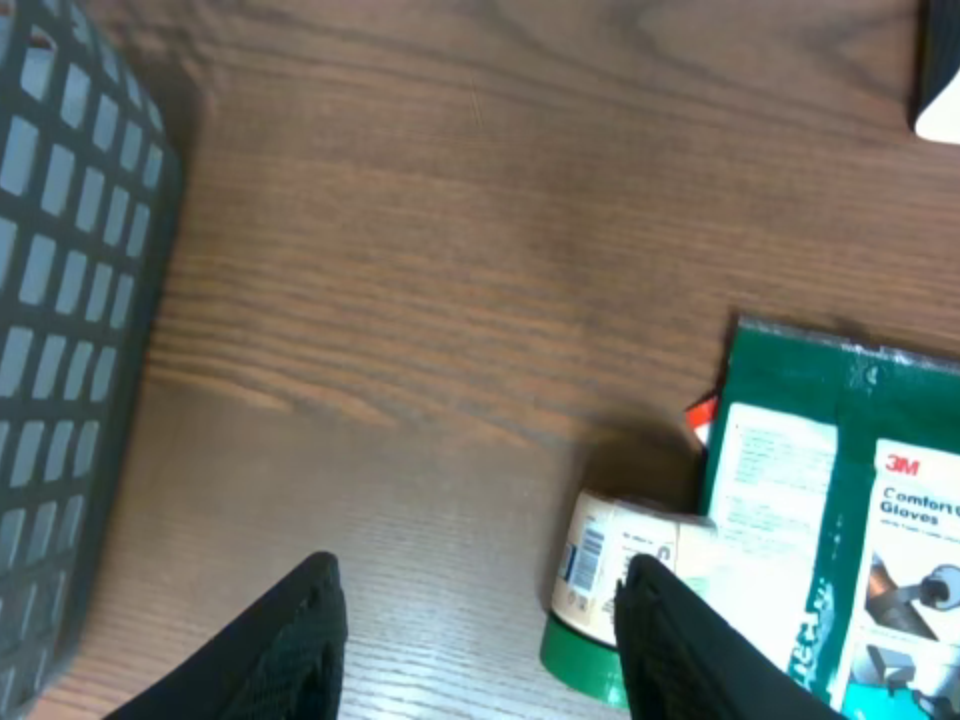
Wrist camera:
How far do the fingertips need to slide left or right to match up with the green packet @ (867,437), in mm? Right: 190 millimetres
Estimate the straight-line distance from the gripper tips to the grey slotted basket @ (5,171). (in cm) 23 centimetres
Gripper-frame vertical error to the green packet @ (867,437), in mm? Down: 98 millimetres
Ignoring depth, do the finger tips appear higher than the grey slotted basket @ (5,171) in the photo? No
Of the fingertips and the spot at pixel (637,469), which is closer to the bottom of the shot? The fingertips
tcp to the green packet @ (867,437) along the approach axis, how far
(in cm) 19 centimetres
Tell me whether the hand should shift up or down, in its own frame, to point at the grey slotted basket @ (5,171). Up
